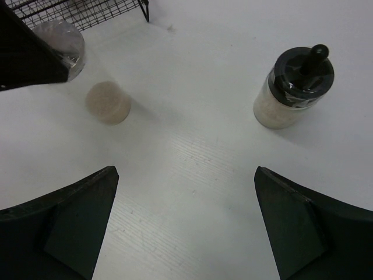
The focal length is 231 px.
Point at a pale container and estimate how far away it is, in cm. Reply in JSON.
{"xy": [108, 102], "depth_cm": 31.5}
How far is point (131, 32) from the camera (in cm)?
39.8
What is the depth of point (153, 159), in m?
0.34
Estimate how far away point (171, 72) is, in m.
0.37
